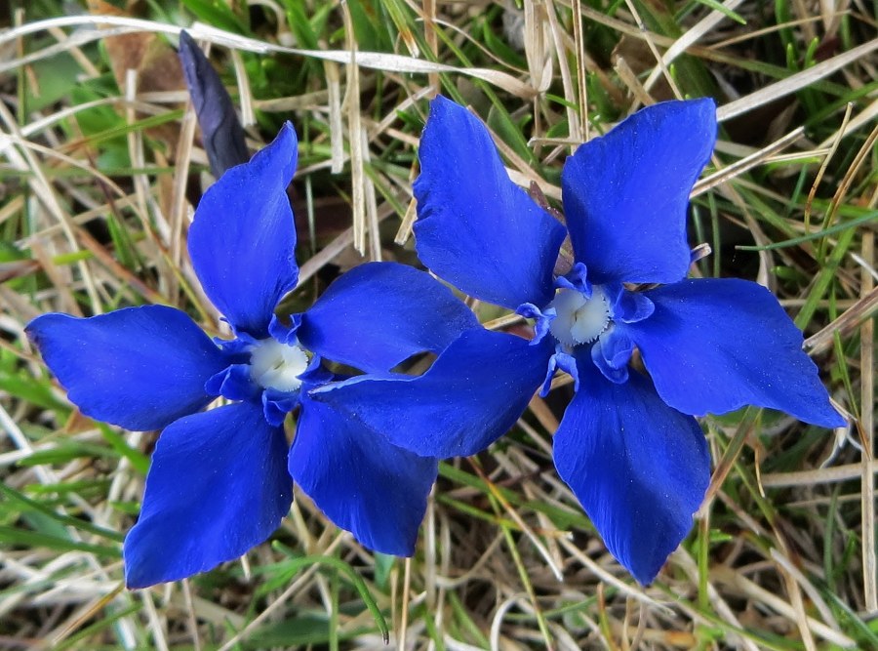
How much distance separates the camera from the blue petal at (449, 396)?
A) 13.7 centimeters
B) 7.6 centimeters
B)
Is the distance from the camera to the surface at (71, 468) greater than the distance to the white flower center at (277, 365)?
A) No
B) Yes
B)
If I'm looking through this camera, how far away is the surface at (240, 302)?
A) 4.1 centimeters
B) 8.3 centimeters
B)
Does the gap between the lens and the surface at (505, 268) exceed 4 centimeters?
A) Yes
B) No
A)
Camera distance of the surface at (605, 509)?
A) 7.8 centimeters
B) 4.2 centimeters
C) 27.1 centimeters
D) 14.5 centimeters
A)
